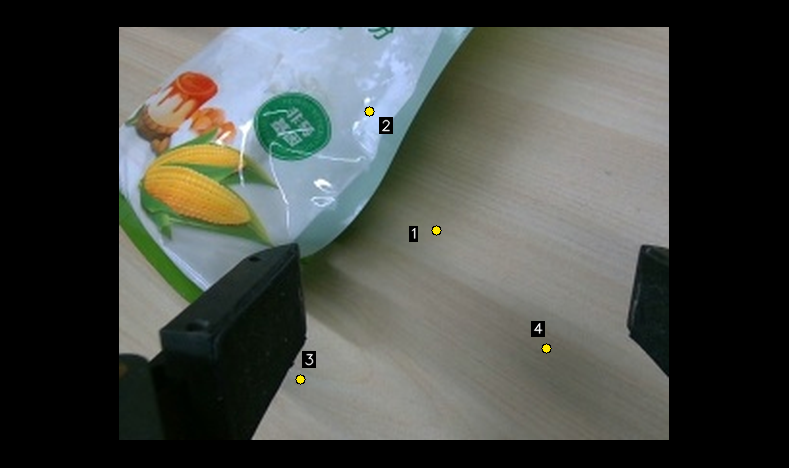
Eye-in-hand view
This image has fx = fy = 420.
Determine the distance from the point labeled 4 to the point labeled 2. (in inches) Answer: 4.1
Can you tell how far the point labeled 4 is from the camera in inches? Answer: 5.6
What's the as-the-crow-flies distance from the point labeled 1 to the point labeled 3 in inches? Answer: 3.1
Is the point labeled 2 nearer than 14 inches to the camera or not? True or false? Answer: True
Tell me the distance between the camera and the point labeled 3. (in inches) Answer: 6.7
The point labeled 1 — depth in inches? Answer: 6.6
